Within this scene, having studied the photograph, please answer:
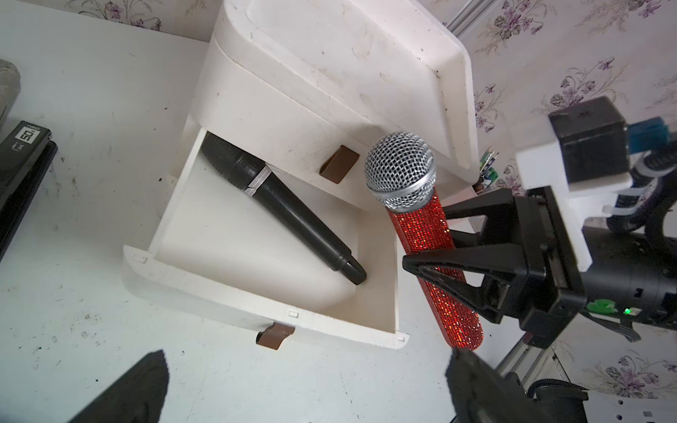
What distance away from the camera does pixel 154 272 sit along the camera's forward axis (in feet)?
0.60

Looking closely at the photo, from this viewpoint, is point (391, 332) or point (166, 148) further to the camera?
point (166, 148)

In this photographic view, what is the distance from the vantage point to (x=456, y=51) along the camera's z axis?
0.35 m

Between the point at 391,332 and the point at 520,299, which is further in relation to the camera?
the point at 391,332

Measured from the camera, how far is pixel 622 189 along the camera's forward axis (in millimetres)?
167

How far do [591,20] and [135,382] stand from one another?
92.1cm

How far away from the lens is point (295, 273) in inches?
13.15

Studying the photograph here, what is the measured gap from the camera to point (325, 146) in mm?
251

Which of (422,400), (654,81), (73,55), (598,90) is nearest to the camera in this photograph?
(73,55)

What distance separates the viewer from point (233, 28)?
186 millimetres

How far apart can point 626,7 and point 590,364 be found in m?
0.72

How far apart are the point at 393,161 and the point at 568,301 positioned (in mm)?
132

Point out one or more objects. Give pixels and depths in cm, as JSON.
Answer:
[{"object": "drawer", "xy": [214, 290], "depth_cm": 19.7}, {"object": "red microphone", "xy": [425, 231], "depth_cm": 23.3}, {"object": "black microphone", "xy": [287, 209], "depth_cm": 32.0}]

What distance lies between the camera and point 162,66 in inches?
16.39

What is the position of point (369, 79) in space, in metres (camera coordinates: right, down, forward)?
(0.028, -0.118, 0.276)

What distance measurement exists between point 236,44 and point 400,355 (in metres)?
0.47

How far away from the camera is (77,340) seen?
0.25 meters

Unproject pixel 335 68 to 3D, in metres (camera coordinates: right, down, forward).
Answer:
(-0.004, -0.118, 0.252)
